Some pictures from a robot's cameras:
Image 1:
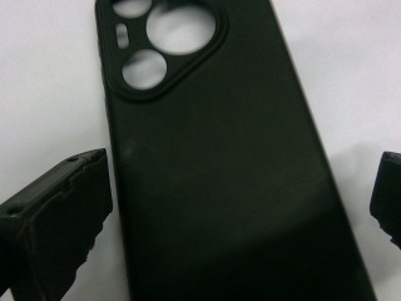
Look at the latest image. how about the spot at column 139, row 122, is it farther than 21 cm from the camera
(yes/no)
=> No.
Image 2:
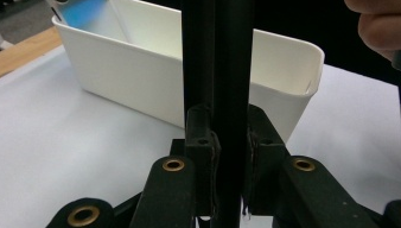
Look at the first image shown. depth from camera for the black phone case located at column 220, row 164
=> The black phone case located at column 220, row 164 sits 9.8 cm from the camera.
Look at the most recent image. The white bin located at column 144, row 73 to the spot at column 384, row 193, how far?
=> The distance from the white bin located at column 144, row 73 to the spot at column 384, row 193 is 26.5 cm.
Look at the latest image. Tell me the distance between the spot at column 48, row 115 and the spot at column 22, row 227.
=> The distance from the spot at column 48, row 115 to the spot at column 22, row 227 is 13.2 cm.
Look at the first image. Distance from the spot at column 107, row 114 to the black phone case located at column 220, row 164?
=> The estimated distance from the spot at column 107, row 114 to the black phone case located at column 220, row 164 is 5.0 cm.
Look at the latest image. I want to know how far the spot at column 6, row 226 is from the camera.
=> The depth of the spot at column 6, row 226 is 20.5 cm.
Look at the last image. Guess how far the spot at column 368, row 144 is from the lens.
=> Measured from the camera, the spot at column 368, row 144 is 29.8 cm away.
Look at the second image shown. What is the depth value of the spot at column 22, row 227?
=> By my estimate, the spot at column 22, row 227 is 20.5 cm from the camera.
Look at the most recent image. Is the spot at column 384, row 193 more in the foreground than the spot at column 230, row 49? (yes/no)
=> No.
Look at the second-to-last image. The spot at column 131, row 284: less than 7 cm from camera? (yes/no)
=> No.
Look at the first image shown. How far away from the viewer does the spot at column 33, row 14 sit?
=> The distance from the camera to the spot at column 33, row 14 is 12.9 cm.
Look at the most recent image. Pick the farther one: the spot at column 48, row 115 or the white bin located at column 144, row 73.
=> Of the pair the spot at column 48, row 115 and the white bin located at column 144, row 73, the one farther out is the spot at column 48, row 115.
